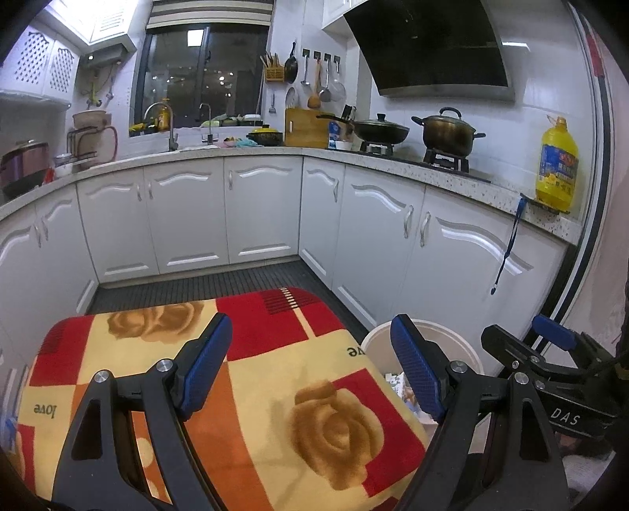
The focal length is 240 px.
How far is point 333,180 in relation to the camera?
3.620ft

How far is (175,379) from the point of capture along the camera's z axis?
7.0 centimetres

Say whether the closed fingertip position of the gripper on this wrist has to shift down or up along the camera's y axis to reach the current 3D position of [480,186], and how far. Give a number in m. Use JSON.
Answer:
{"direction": "up", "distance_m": 0.201}

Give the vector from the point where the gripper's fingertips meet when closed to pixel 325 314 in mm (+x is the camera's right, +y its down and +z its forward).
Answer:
(24, 64, 278)

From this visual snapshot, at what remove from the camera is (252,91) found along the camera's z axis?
1604mm

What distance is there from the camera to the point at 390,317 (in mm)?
875

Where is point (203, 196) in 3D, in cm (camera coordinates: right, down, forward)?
(-59.6, -33.7, 122.2)

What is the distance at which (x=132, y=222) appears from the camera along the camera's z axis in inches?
42.56

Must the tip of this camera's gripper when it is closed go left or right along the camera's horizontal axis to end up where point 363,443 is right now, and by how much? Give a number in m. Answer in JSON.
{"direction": "right", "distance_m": 0.057}

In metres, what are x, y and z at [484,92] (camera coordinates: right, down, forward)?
(0.793, -0.753, 0.695)

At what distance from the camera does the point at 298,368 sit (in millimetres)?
302

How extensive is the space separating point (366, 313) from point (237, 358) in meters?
0.793

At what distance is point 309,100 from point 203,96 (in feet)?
2.818

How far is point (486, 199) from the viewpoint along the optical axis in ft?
1.463

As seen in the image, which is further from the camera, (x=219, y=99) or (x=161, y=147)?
(x=219, y=99)

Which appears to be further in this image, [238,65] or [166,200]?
[238,65]

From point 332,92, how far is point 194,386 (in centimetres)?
188.2

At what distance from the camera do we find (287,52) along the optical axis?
1.362 metres

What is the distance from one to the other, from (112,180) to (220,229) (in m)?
0.730

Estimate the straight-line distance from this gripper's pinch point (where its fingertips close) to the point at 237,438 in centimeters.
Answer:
19.5

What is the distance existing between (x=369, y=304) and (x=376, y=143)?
82.6 cm

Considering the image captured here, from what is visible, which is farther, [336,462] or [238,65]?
[238,65]

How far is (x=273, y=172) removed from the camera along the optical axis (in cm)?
133.4

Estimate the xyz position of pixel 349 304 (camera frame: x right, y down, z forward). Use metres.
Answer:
(0.182, 0.223, 1.126)

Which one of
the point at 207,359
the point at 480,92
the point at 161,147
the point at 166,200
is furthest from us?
the point at 161,147

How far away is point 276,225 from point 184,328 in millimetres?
1196

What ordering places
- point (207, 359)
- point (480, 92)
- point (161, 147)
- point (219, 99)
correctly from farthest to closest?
point (219, 99) > point (161, 147) > point (480, 92) > point (207, 359)
